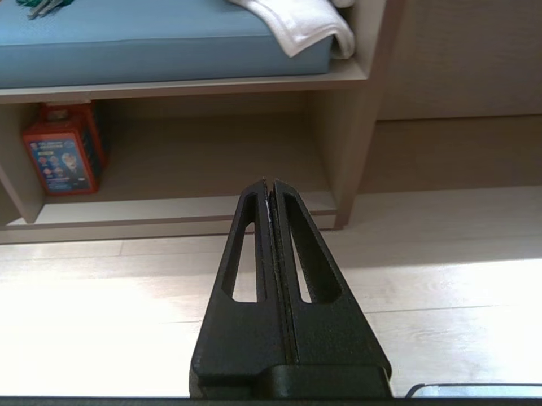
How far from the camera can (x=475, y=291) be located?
89.5 centimetres

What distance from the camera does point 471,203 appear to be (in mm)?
1111

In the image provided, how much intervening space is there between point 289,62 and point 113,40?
325 mm

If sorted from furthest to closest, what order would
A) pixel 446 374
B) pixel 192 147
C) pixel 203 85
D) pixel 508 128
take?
pixel 508 128, pixel 192 147, pixel 446 374, pixel 203 85

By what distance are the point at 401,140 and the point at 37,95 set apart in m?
1.117

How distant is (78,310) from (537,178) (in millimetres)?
1358

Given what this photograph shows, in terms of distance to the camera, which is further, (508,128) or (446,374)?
(508,128)

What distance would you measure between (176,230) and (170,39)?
47.6 cm

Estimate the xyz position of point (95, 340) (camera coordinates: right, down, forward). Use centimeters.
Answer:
(-37.5, 29.5, 74.7)

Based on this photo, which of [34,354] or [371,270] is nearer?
[34,354]

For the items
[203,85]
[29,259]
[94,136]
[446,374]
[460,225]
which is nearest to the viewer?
[203,85]

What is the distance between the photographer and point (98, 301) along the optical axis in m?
0.814

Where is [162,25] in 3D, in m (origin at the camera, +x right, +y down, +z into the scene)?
(-0.201, -0.330, 0.665)

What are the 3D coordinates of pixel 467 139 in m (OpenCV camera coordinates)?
(0.683, -0.222, 1.345)

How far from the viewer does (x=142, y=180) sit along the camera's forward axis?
1017 millimetres

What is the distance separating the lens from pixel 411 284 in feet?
2.955

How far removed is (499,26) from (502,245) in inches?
27.94

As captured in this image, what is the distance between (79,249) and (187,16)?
0.631 metres

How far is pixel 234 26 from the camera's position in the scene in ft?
2.202

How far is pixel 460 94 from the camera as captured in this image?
136.4cm

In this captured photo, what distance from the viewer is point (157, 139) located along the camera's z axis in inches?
45.73

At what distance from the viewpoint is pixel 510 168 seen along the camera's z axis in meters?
1.233

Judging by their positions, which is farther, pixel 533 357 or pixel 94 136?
pixel 94 136
